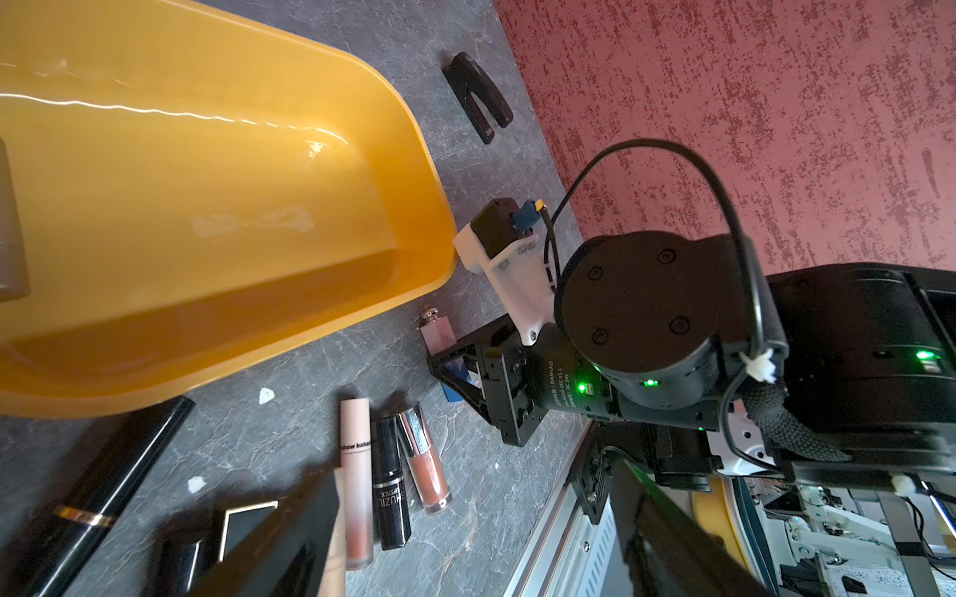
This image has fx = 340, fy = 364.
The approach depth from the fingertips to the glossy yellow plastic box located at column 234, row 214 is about 14.7 cm.
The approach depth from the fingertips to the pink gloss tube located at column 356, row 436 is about 9.4 cm.
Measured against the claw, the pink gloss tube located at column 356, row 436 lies left.
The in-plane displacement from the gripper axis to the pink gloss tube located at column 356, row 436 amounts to 7.6 cm to the left and 8.6 cm down.
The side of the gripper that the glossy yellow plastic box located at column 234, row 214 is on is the left.
